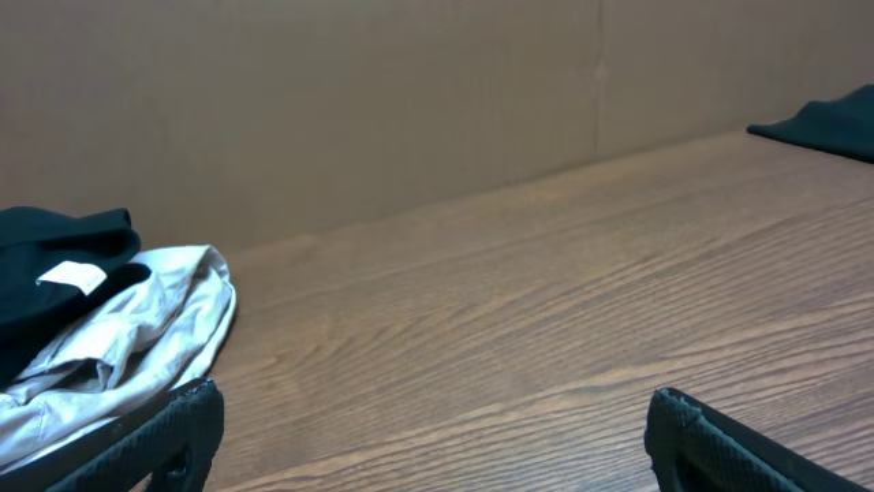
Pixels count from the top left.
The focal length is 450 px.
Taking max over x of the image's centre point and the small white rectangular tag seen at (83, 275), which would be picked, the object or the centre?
the centre
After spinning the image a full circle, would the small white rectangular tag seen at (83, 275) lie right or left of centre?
left
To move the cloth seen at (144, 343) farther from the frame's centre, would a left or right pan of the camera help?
right
